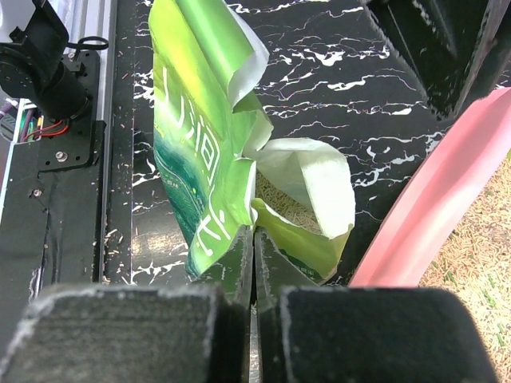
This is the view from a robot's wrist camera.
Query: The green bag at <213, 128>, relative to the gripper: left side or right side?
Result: left
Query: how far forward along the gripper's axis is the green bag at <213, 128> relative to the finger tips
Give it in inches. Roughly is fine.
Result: 2
